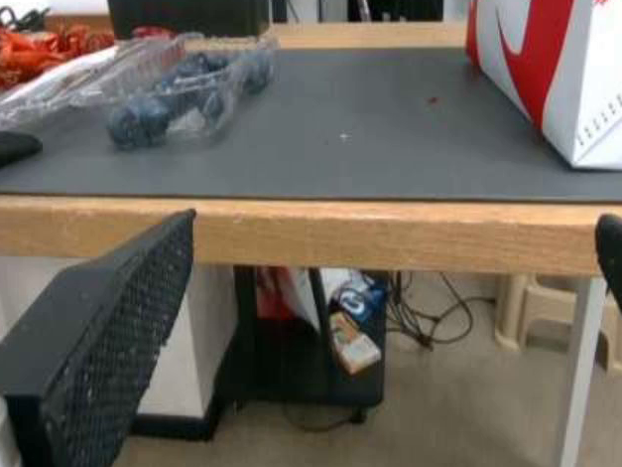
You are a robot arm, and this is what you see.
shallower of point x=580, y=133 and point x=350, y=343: point x=580, y=133
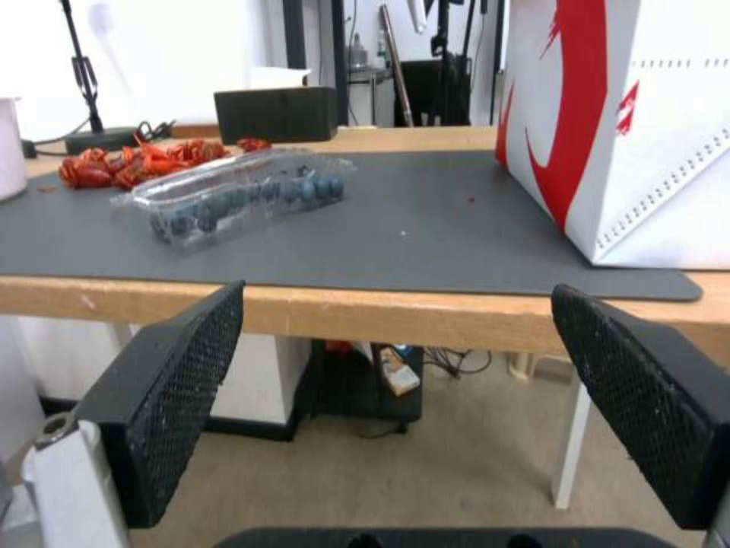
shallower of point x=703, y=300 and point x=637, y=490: point x=703, y=300
